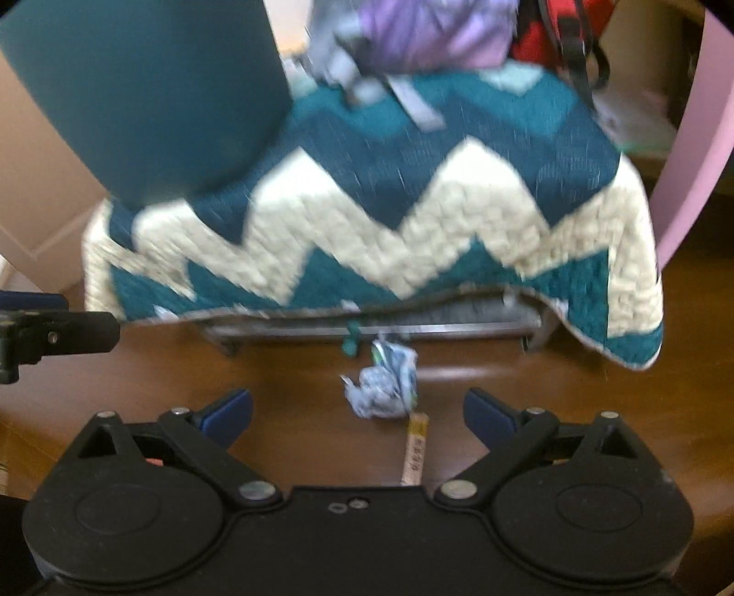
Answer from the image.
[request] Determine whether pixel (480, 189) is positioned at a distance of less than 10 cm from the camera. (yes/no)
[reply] no
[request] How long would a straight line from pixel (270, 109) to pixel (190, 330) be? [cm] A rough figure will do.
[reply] 53 cm
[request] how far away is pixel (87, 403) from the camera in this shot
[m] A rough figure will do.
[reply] 0.64 m
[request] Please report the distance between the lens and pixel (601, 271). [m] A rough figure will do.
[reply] 0.27 m
